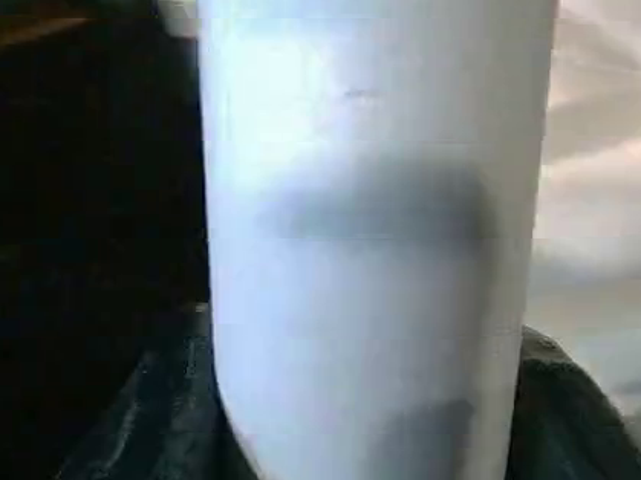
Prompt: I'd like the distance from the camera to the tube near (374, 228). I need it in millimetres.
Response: 62 mm

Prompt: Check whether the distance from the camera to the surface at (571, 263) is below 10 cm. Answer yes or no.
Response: No

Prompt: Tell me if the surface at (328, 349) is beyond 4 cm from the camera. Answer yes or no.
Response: Yes

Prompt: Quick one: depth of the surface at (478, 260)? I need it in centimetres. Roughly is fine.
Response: 6 cm

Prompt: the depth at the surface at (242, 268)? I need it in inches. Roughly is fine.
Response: 3 in

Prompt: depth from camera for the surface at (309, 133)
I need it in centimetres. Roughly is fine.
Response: 6 cm

